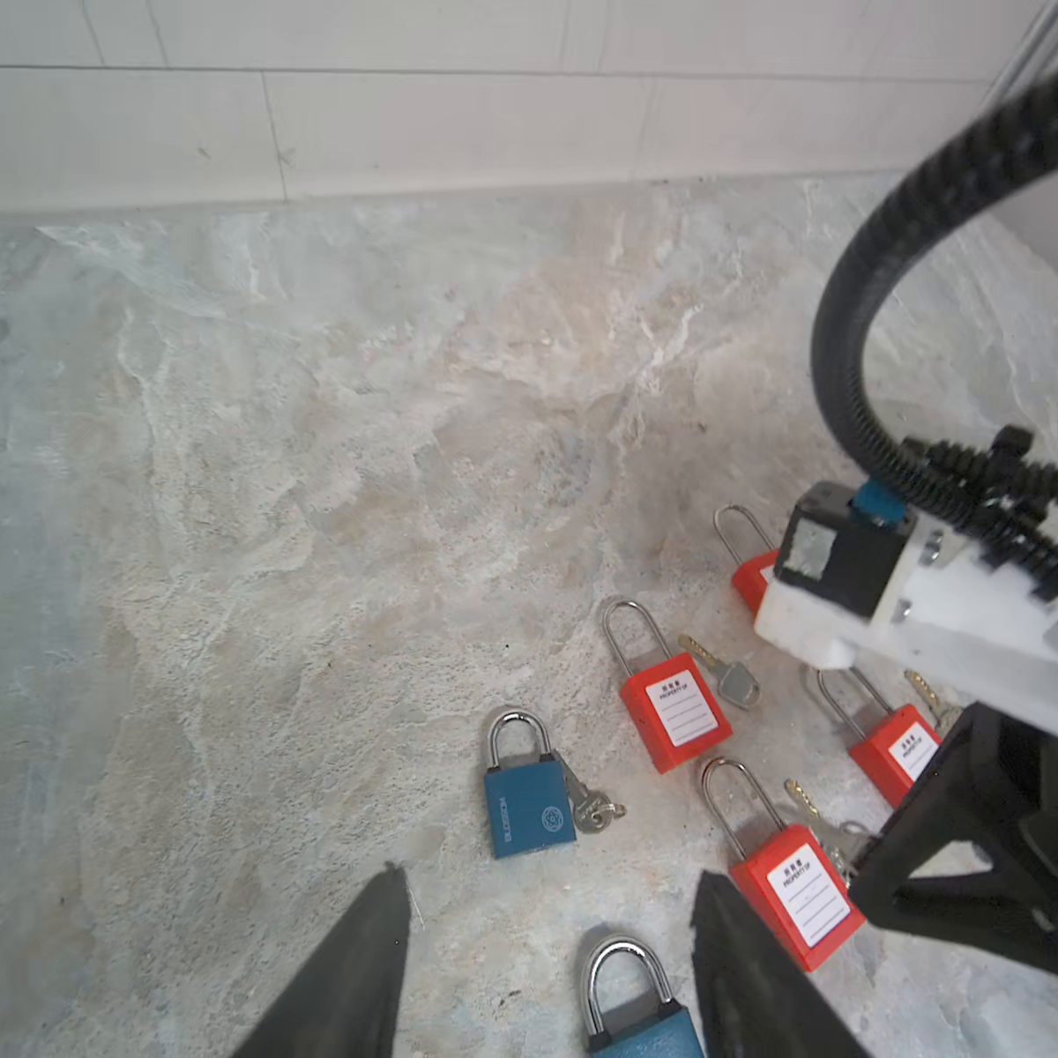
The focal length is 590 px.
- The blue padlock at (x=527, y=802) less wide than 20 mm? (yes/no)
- no
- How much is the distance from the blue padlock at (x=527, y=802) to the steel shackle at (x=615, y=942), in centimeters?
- 6.7 cm
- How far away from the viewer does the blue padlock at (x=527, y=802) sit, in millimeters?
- 269 mm
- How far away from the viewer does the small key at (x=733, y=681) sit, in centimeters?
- 33.1 cm
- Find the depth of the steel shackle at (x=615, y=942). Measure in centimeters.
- 26.1 cm
